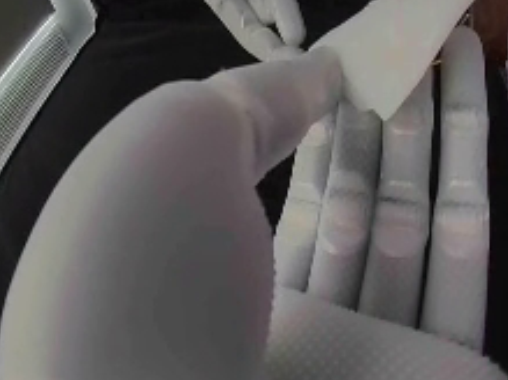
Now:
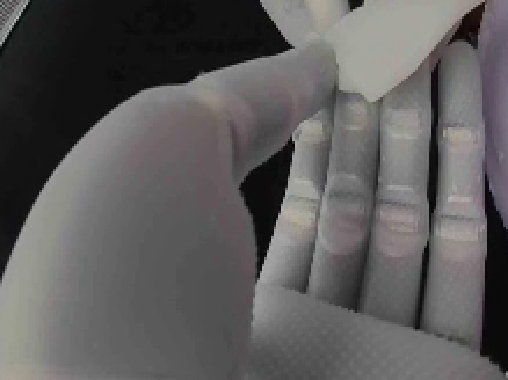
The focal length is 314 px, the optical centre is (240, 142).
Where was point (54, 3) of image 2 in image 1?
[93, 70]
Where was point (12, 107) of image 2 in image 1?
[49, 166]
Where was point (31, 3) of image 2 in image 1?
[70, 69]
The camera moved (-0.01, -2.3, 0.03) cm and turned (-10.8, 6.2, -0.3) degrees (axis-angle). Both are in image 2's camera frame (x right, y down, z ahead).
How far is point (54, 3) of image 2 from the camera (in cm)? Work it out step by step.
Match in image 1: (93, 70)
Lens distortion: too large to triangulate
Estimated depth ≈ 124.5 cm
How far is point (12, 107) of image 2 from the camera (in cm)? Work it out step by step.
Match in image 1: (49, 166)
Lens distortion: too large to triangulate
Estimated depth ≈ 103.2 cm
